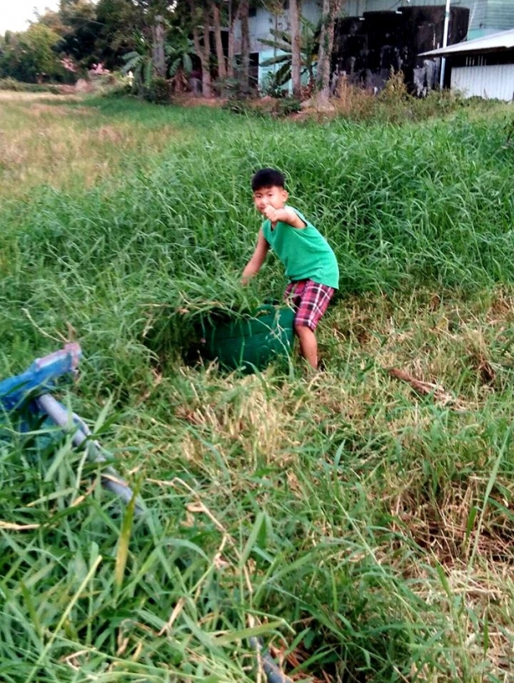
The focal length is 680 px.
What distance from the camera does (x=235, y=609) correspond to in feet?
5.65

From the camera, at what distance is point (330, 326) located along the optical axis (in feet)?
13.0

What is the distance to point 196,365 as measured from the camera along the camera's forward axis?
344 cm

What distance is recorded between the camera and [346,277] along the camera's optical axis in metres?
4.35

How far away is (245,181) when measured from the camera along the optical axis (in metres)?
5.34

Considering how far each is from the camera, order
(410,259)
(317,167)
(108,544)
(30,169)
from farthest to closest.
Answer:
(30,169) → (317,167) → (410,259) → (108,544)

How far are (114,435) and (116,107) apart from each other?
1949 cm

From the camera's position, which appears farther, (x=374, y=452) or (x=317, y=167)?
(x=317, y=167)

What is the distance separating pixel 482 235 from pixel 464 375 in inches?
68.3

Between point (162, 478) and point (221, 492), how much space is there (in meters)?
0.20

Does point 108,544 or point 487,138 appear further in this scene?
point 487,138

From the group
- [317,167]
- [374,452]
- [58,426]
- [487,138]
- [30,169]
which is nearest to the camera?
[58,426]

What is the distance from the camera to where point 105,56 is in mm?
34500

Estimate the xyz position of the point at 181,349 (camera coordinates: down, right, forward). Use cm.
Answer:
(4, -38, 347)

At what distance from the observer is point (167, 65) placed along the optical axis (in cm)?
2483

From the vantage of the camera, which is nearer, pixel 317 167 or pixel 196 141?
pixel 317 167

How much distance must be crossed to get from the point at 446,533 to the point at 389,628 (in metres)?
0.66

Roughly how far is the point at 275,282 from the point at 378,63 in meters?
15.2

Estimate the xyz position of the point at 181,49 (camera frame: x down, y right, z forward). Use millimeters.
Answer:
(-10461, -2686, 24484)

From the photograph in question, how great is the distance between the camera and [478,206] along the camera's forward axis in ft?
16.8

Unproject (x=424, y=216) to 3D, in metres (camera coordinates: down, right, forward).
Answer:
(-0.88, 1.17, 4.80)

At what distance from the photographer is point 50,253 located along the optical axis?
4.55m

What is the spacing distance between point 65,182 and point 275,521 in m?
5.29
